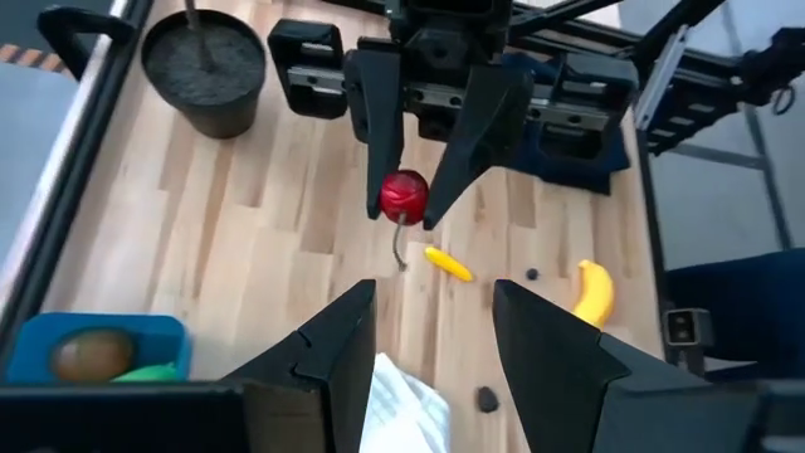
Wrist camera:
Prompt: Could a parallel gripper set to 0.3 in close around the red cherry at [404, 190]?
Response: No

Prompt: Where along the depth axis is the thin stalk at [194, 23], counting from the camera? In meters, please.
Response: 0.383

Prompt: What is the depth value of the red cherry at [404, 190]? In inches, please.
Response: 6.6

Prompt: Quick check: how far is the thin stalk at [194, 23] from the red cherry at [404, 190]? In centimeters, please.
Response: 34.4

